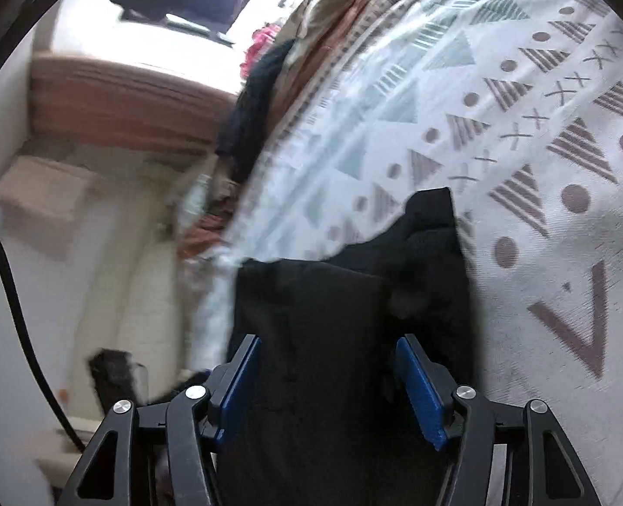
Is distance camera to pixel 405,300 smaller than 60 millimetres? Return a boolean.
False
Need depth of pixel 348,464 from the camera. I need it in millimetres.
It's 91 millimetres away.
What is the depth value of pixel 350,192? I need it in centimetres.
The camera is 25.8 centimetres from pixel 350,192.
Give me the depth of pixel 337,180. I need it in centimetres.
Pixel 337,180 sits about 29.5 centimetres away.
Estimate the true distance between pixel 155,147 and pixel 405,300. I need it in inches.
Just about 76.2 inches.
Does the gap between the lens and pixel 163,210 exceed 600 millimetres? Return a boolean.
True
